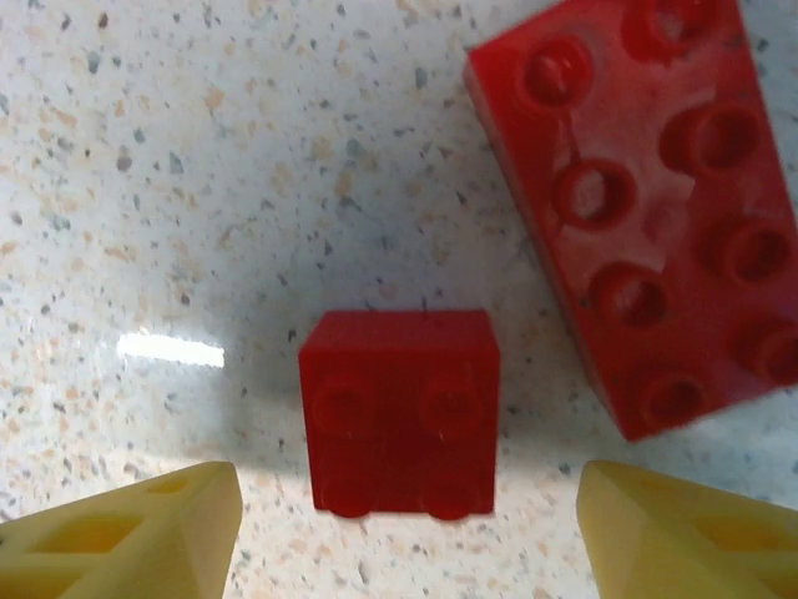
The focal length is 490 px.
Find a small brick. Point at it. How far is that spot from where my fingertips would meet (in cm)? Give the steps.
Where the fingertips would meet: at (408, 486), depth ≈ 9.3 cm
Small brick: at (403, 411), depth ≈ 7.6 cm
Forward = object depth - fingertip depth = 7.6 - 9.3 = -1.7 cm
Right of the fingertips ≈ -0.1 cm
Down from the fingertips ≈ -1.8 cm
Straight-line distance = √(forward² + right² + down²) = √((-1.7)² + (-0.1)² + (-1.8)²) = 2.5 cm
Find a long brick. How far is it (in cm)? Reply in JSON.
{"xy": [637, 212], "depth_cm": 6.6}
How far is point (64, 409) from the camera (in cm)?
10.5
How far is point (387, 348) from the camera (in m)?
0.07
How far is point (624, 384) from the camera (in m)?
0.07
